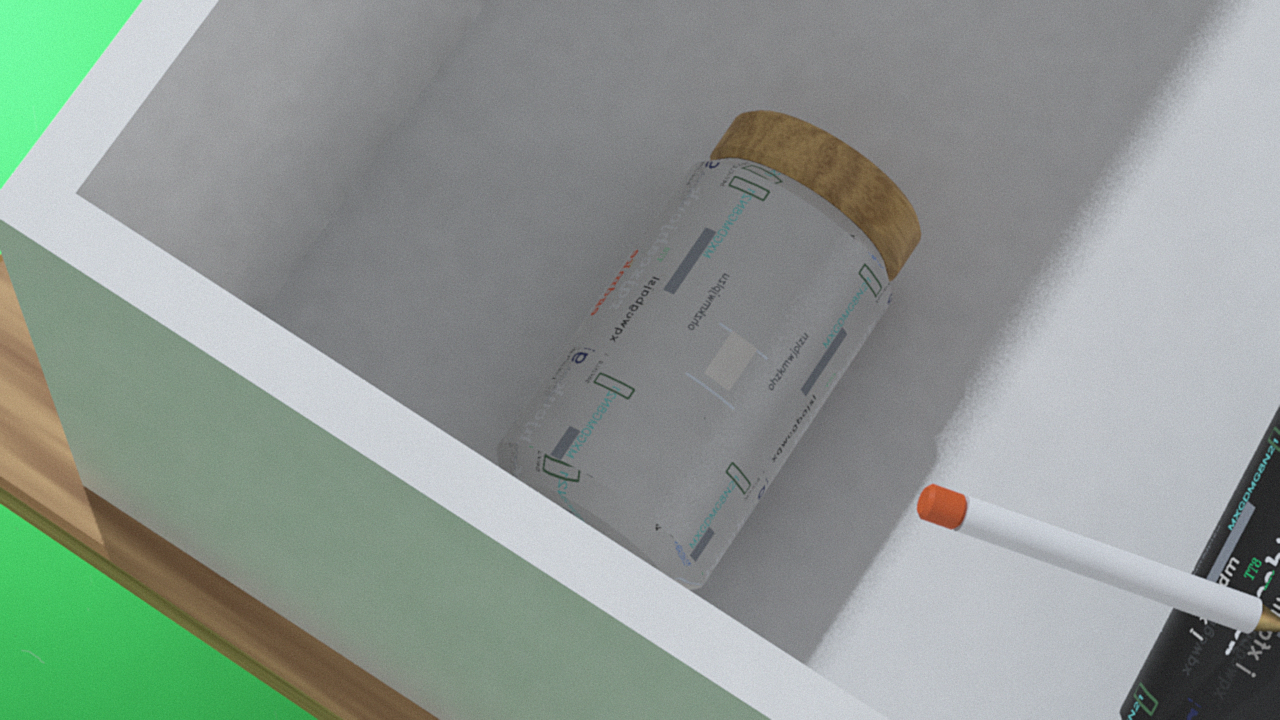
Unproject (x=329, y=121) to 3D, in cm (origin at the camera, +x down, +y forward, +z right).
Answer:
(-5.8, 90.9, -7.5)

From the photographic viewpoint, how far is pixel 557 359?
92.8cm

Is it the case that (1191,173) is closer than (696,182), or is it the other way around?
(696,182)

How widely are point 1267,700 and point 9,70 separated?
3.358 ft

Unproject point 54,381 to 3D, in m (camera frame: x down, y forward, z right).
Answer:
(0.005, 0.856, -0.134)

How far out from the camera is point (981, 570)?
958 mm

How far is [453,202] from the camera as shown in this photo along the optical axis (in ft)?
3.207

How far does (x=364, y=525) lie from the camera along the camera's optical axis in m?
0.791

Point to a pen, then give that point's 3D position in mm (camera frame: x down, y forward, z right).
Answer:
[1094, 560], at (42, 790, 96)

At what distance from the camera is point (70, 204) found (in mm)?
744

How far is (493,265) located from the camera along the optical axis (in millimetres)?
973

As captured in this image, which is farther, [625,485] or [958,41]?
[958,41]

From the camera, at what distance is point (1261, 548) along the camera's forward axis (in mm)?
814

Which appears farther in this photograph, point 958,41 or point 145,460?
point 958,41

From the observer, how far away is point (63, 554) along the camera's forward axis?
65.16 inches

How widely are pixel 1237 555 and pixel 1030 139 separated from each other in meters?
0.201

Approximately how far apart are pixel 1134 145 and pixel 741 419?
0.504ft

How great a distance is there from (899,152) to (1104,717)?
158mm
